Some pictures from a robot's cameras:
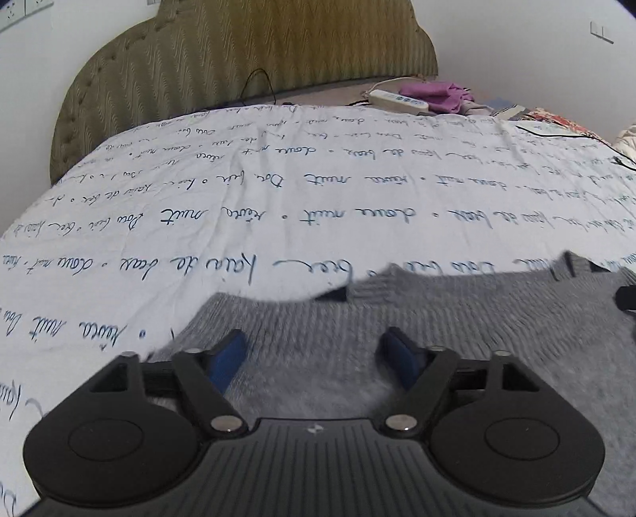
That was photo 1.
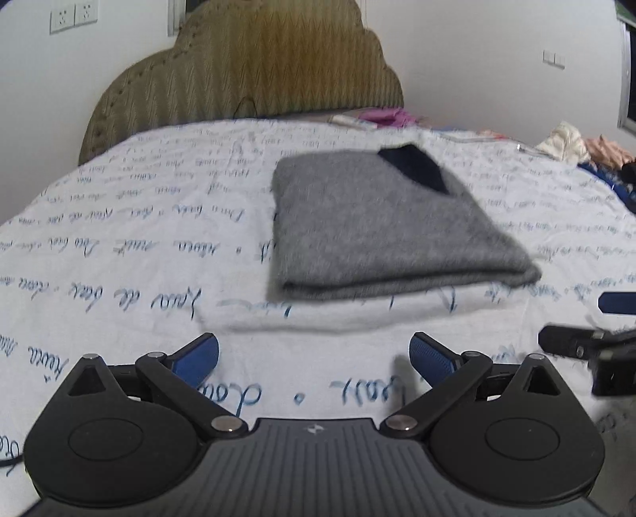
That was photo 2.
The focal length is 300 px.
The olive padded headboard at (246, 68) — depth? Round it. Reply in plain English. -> The distance from the camera to the olive padded headboard at (246, 68) is 100 centimeters.
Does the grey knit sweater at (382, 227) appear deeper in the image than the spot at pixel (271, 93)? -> no
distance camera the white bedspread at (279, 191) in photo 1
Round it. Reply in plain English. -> The camera is separated from the white bedspread at (279, 191) in photo 1 by 27 centimeters.
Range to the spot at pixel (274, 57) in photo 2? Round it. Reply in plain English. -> From where the picture was taken, the spot at pixel (274, 57) in photo 2 is about 107 centimeters away.
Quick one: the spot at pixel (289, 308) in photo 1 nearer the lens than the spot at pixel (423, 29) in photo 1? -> yes
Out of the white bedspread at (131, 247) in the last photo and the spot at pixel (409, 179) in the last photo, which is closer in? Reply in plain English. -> Comparing the white bedspread at (131, 247) in the last photo with the spot at pixel (409, 179) in the last photo, the nearer to the camera is the white bedspread at (131, 247) in the last photo.
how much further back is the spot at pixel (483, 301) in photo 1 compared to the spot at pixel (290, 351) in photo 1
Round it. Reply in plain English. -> The depth of the spot at pixel (483, 301) in photo 1 exceeds that of the spot at pixel (290, 351) in photo 1 by 2 centimeters.
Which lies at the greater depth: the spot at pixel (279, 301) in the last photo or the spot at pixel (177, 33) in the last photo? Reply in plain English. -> Of the spot at pixel (279, 301) in the last photo and the spot at pixel (177, 33) in the last photo, the more distant from the viewpoint is the spot at pixel (177, 33) in the last photo.
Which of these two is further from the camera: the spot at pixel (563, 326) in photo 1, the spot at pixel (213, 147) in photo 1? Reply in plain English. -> Of the spot at pixel (563, 326) in photo 1 and the spot at pixel (213, 147) in photo 1, the one with the larger depth is the spot at pixel (213, 147) in photo 1.
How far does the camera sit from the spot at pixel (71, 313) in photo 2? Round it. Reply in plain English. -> As far as I can tell, the spot at pixel (71, 313) in photo 2 is 16 centimeters from the camera.
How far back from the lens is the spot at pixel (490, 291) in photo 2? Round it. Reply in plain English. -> The spot at pixel (490, 291) in photo 2 is at a depth of 19 centimeters.
